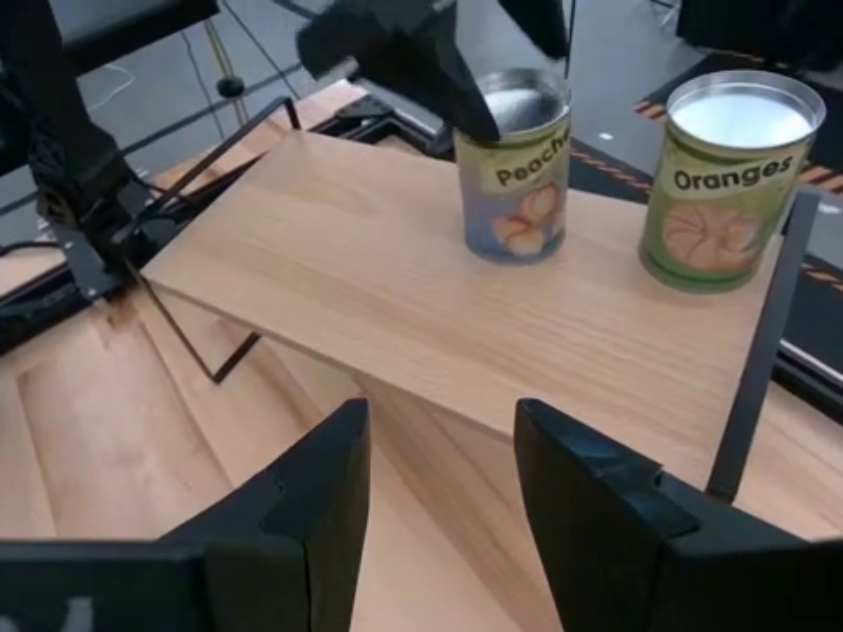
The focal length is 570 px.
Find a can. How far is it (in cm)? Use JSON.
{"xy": [746, 115], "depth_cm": 27.3}
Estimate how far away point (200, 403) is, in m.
0.535
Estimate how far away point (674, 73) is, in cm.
226.0
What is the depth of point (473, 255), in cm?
38.6
